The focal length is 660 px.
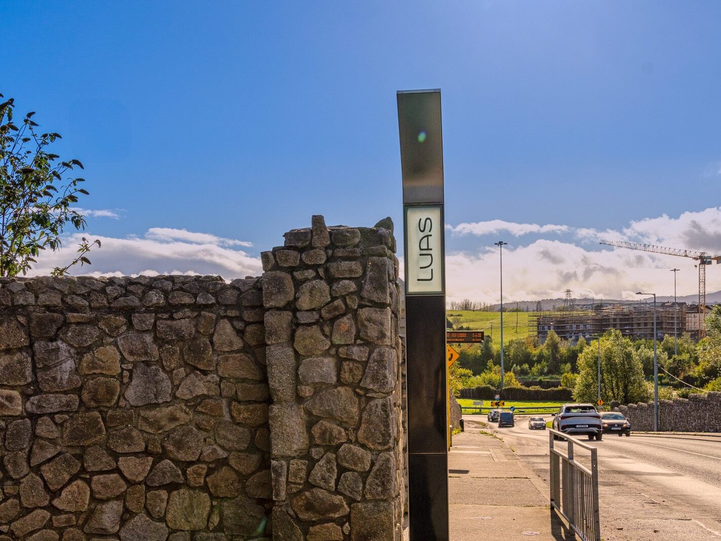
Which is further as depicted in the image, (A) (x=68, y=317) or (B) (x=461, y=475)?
(B) (x=461, y=475)

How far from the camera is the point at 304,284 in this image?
5703 mm

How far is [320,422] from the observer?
18.3ft

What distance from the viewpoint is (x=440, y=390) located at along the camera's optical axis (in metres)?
5.87

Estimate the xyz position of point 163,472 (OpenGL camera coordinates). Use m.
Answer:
(-1.76, -1.80, -5.90)

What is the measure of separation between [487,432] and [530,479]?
64.2 feet

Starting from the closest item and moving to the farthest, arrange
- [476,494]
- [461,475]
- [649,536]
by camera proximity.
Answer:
[649,536]
[476,494]
[461,475]

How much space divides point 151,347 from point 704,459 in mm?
14749

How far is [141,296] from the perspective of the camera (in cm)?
602

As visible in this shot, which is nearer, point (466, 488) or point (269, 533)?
point (269, 533)

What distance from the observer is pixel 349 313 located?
18.6 ft

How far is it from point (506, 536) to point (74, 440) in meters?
4.72

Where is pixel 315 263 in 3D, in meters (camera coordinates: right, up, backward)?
(-0.39, 0.06, -5.71)

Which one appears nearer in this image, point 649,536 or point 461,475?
point 649,536

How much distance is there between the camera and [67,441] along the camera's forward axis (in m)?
5.88

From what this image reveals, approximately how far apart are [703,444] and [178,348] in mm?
20386

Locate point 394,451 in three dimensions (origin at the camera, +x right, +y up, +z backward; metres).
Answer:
(0.28, -1.53, -5.58)

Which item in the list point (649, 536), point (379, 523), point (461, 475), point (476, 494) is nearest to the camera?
point (379, 523)

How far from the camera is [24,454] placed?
5852 mm

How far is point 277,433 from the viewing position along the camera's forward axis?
559 cm

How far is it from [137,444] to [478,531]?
4119mm

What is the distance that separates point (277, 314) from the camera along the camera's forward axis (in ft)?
18.7

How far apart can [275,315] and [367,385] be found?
1.00m
